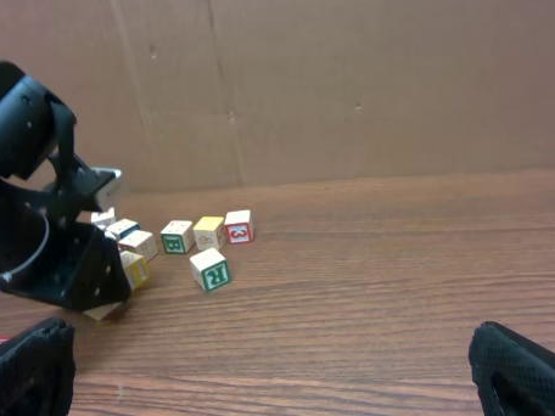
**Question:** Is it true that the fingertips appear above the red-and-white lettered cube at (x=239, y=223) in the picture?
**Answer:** No

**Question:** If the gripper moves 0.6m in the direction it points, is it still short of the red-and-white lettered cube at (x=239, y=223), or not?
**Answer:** No

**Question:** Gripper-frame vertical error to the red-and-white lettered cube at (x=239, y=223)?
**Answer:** Down: 0.159m

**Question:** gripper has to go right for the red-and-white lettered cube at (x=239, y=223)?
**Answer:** No

